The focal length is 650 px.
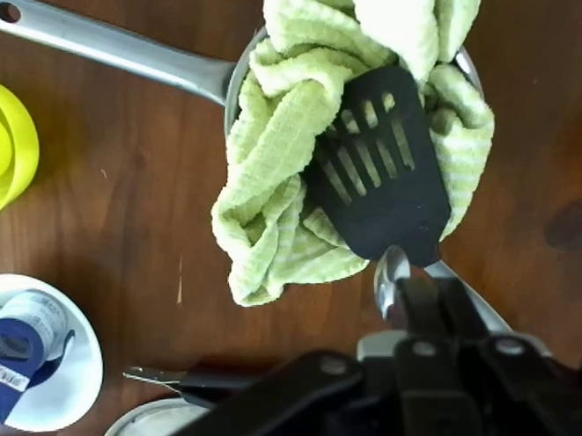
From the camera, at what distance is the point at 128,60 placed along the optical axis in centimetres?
39.4

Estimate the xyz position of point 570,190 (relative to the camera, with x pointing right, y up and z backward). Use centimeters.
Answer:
(19.1, 1.9, -43.7)

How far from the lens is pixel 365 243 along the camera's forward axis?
374 mm

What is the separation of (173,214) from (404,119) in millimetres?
219

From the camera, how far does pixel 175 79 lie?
0.398 m

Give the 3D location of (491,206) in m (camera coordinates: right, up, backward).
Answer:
(0.142, 0.008, -0.451)

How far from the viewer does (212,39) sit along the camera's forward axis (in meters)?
0.472

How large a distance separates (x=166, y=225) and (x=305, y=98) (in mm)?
193

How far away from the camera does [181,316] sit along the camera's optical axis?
1.724 ft

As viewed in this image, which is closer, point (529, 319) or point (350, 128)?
point (350, 128)

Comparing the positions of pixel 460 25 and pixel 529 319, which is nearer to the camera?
pixel 460 25

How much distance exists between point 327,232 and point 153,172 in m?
0.177

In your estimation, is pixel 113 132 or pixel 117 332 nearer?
pixel 113 132

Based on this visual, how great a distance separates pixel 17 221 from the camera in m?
0.539

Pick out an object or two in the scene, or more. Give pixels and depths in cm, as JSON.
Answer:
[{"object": "green cloth", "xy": [302, 159], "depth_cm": 37.0}, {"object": "yellow bowl", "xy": [18, 127], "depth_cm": 47.9}, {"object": "white dish", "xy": [77, 378], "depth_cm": 52.1}]

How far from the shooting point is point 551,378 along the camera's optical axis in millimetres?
114

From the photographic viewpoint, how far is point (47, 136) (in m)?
0.516

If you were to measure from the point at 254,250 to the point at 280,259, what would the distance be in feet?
0.059
